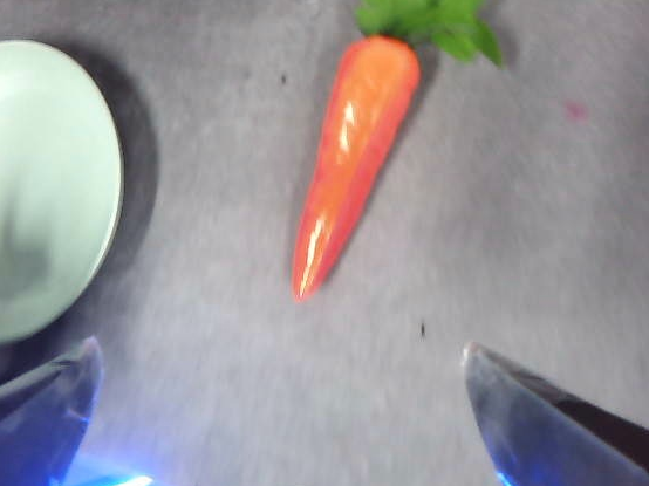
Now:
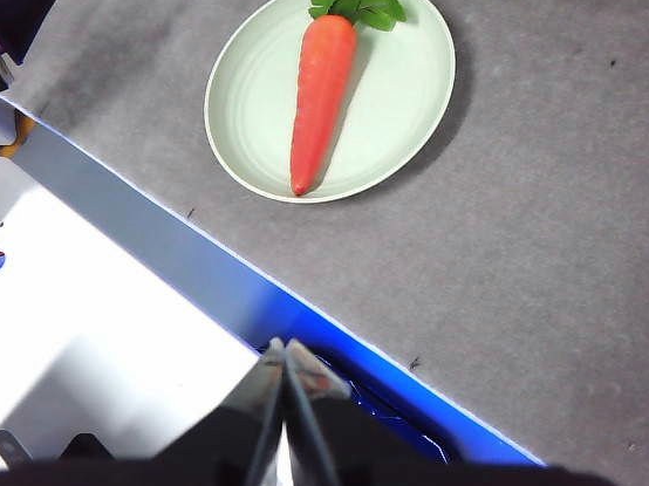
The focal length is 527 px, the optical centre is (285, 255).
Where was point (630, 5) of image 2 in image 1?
[282, 3]
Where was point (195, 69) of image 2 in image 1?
out of view
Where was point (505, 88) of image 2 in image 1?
[190, 142]
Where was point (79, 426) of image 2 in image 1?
out of view
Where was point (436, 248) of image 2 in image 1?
[180, 352]
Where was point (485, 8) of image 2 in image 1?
[143, 51]
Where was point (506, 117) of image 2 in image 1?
[201, 177]
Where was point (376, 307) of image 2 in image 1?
[143, 438]
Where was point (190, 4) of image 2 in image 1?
out of view
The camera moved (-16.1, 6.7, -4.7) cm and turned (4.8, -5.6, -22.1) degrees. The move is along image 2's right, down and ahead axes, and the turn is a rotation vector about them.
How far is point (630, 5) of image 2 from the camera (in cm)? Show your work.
Match in image 1: (282, 3)
Lens distortion: small
With the camera's turn undone = (282, 3) rotated by (-4.8, 5.6, 22.1) degrees = (417, 78)
Parallax in x = 417 − 630 = -213 px
Pixels from centre = 417 − 285 = 132 px
Depth = (focal length × move right − pixels from centre × move ahead) ÷ parallax = (527 × (-16.1) − 132 × (-4.7)) ÷ (-213) = (-8484.7 − (-620.4)) ÷ (-213) = -7864.3 ÷ (-213) = 36.9 cm
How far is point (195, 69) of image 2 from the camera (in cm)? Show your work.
Match in image 1: out of view, so can't triangulate
Depth by eye ≈ 49.0 cm
